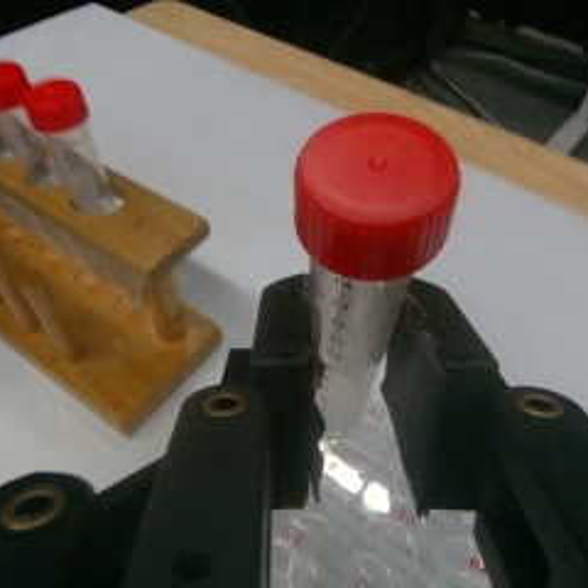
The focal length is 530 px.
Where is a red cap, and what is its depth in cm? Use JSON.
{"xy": [376, 165], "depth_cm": 6.6}
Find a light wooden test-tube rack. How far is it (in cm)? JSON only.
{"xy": [86, 312], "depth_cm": 27.0}
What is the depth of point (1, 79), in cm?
19.3
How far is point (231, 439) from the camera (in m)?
0.063
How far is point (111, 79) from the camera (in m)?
0.451
